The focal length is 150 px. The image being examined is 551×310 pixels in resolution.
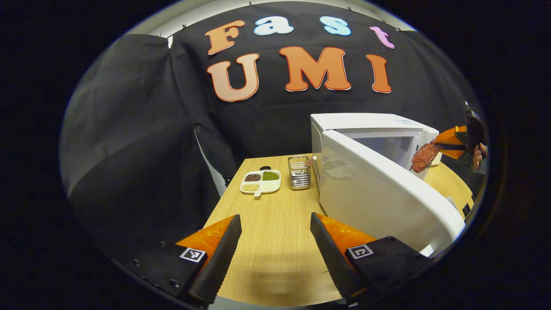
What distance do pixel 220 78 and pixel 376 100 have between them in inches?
36.64

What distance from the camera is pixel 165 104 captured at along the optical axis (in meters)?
0.570

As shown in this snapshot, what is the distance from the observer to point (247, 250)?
27.2 cm

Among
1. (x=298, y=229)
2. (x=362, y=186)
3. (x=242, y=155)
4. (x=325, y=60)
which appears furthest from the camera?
(x=242, y=155)

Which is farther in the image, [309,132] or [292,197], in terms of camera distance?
[309,132]

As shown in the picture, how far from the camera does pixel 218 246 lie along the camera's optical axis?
7.7cm

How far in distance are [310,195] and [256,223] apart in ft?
0.692

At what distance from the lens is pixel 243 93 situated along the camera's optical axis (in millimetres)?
714

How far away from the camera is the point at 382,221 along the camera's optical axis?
0.133 meters

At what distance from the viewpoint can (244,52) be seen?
1.888 ft

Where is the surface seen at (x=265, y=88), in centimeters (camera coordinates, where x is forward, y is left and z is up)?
(69.0, 5.1, 40.6)

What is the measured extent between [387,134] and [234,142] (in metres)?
0.851

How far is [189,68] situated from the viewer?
2.055ft

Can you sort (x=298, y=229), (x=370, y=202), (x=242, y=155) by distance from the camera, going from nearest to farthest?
(x=370, y=202) < (x=298, y=229) < (x=242, y=155)

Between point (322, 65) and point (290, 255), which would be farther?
point (322, 65)

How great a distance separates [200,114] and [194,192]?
22.63 inches

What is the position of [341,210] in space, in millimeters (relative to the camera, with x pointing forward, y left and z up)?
(264, -143, -135)

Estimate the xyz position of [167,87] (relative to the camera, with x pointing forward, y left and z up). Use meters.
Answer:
(0.559, 0.623, 0.450)

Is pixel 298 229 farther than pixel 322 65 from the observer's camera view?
No

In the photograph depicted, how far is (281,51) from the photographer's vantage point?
0.564 metres

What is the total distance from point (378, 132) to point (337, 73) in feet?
1.774

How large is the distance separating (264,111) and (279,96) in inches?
5.01

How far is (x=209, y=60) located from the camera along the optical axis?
60.5 centimetres
